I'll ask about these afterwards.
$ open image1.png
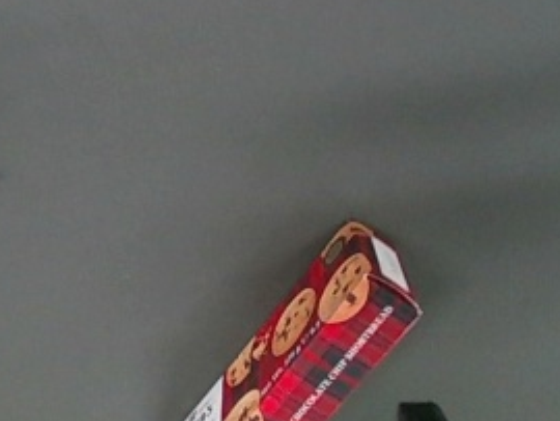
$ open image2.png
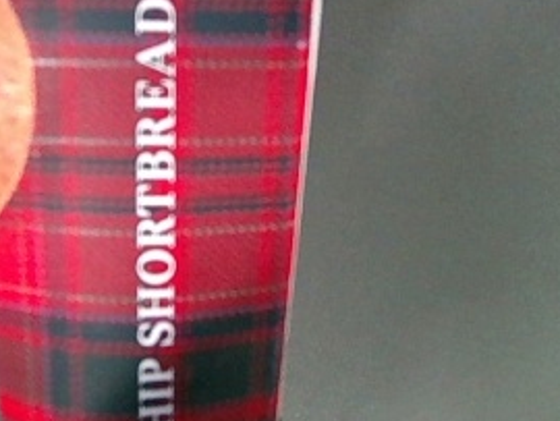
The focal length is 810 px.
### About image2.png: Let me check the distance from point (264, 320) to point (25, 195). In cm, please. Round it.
3

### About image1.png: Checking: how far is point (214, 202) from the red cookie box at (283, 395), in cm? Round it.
13

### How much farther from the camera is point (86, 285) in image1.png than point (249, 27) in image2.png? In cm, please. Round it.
46

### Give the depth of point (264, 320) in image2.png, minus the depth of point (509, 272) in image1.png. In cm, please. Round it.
-44

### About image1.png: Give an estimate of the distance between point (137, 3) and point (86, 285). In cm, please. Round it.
19

